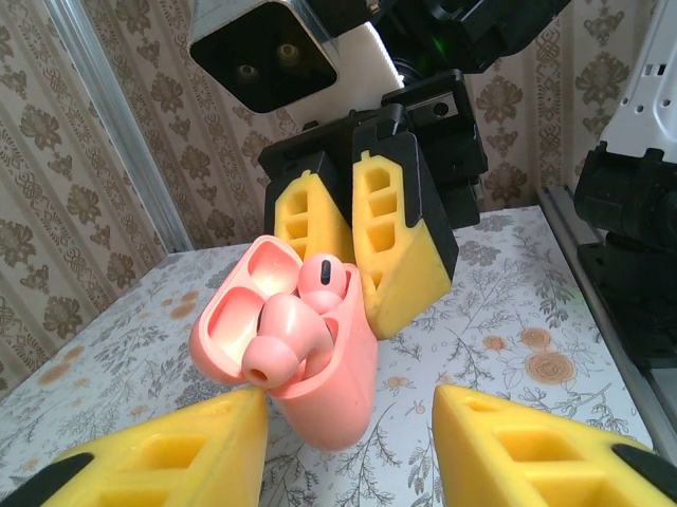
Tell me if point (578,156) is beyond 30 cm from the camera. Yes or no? yes
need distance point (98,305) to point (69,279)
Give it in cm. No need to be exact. approximately 7 cm
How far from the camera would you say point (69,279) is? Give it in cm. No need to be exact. approximately 68 cm
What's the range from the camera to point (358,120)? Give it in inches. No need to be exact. approximately 7 in
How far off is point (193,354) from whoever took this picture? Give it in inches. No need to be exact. approximately 4 in
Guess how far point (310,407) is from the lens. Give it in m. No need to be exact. approximately 0.10 m
